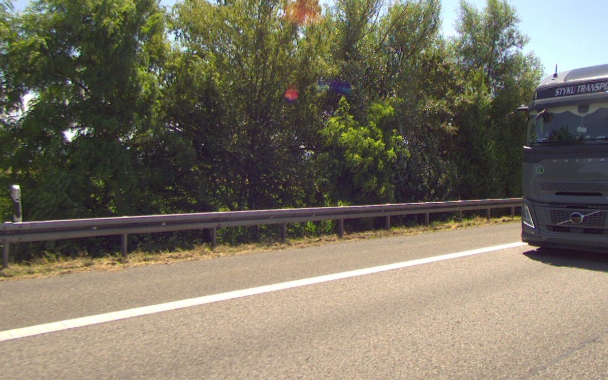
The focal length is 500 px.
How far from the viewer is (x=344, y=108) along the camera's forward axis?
16720mm

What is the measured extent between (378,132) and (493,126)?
9846mm

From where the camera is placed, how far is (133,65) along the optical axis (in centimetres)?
1161

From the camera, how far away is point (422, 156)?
969 inches

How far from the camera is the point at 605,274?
8.12 m

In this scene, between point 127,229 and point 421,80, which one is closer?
point 127,229

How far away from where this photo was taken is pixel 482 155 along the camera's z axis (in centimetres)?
2368

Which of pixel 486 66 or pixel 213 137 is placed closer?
pixel 213 137

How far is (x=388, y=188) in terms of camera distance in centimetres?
1786

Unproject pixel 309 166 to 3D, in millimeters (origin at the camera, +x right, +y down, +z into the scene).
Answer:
(149, -731, 16704)

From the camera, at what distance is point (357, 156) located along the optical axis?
15.6m

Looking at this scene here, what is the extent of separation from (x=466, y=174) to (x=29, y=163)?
17501 millimetres

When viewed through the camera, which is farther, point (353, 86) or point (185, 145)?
point (353, 86)

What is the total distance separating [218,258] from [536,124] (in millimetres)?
7156

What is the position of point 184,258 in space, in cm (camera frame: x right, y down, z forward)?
(-223, 122, 928)

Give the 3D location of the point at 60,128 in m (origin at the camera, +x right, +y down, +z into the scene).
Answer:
(-5.51, -1.34, 11.09)

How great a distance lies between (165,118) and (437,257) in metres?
7.82

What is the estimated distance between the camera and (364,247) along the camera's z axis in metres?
11.1

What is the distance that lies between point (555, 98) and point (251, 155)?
7739 mm

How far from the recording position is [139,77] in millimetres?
11667

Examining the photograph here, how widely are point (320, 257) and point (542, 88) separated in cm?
604

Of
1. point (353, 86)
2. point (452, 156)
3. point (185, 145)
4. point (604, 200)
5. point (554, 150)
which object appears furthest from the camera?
point (452, 156)

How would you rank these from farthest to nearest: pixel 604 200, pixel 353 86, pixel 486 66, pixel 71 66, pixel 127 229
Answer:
1. pixel 486 66
2. pixel 353 86
3. pixel 71 66
4. pixel 604 200
5. pixel 127 229
